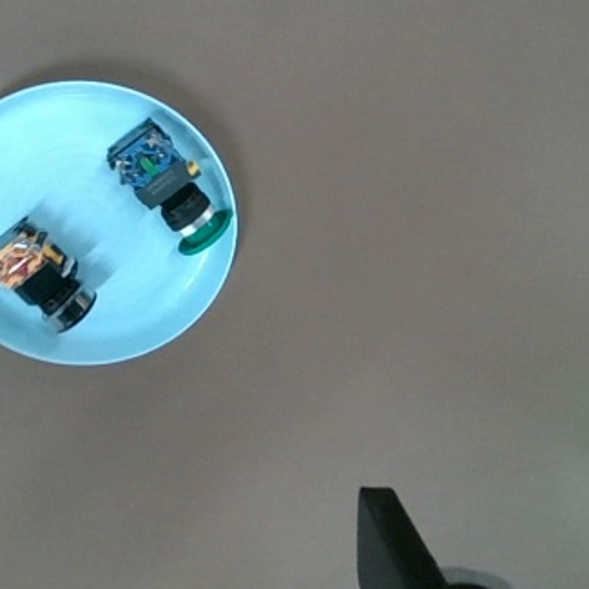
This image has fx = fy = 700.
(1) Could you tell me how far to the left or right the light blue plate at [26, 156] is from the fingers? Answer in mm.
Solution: left by 93
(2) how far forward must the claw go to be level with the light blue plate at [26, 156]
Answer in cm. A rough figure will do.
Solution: 26
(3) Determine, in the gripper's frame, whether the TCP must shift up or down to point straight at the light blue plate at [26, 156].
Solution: up
